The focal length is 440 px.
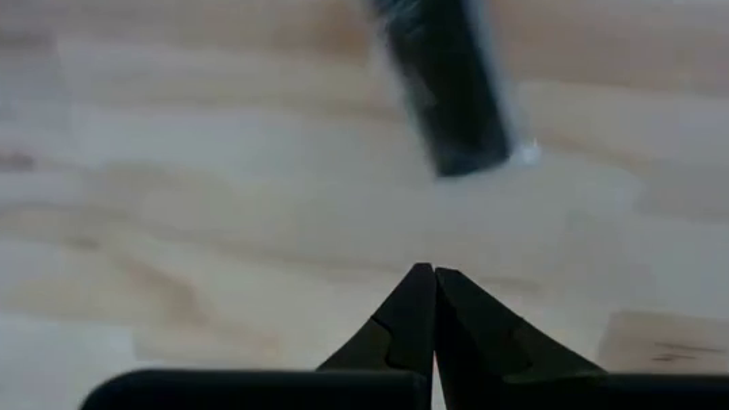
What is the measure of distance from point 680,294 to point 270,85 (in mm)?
176

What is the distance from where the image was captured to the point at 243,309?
20.1 cm

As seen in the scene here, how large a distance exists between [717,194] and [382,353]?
0.151 meters

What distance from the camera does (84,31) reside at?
15.5cm

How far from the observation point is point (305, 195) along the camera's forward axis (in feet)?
0.560

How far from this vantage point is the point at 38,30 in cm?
15.7

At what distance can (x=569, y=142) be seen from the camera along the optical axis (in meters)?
0.146

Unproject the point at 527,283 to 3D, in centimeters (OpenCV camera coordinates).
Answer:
(6.6, 3.2, 17.4)

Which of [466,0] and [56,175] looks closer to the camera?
[466,0]

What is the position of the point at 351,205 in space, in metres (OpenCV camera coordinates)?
(-0.005, 0.000, 0.169)

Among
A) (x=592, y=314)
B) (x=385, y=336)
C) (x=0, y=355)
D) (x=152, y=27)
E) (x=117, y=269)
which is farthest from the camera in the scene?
(x=0, y=355)

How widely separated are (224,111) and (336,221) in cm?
5.7

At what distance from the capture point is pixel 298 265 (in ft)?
0.610

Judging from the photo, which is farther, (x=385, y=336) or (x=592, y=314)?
(x=592, y=314)

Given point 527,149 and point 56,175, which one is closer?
point 527,149

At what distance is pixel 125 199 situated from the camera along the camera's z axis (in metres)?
0.184

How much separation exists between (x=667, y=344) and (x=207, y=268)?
0.199 meters

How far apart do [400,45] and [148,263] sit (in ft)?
0.466

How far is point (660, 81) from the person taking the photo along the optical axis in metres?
0.133

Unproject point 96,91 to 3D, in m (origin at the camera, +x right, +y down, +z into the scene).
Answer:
(-0.096, -0.041, 0.164)

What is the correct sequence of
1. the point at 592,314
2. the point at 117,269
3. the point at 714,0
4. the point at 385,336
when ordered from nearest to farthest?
the point at 385,336 < the point at 714,0 < the point at 592,314 < the point at 117,269

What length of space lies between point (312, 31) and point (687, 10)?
11.4cm

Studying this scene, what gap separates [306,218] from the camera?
6.90 inches
